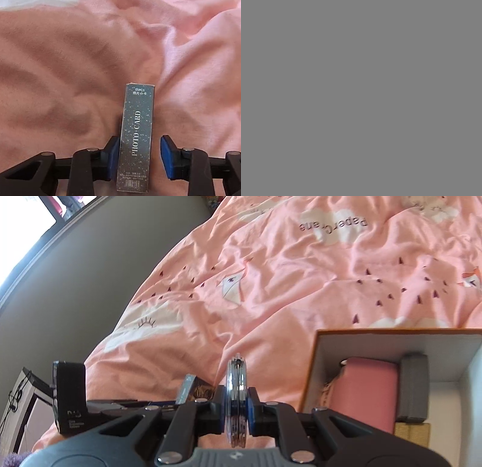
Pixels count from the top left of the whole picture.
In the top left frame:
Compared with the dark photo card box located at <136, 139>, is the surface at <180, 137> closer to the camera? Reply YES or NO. NO.
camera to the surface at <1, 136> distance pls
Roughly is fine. About 12 cm.
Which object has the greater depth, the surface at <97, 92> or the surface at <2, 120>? The surface at <97, 92>.
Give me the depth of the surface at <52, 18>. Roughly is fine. About 16 cm.
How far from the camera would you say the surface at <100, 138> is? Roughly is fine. About 18 cm.
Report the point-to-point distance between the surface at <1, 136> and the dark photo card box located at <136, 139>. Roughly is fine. About 9 cm.
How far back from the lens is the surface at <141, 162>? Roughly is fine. About 14 cm.
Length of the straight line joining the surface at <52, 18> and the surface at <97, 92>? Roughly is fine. About 8 cm.
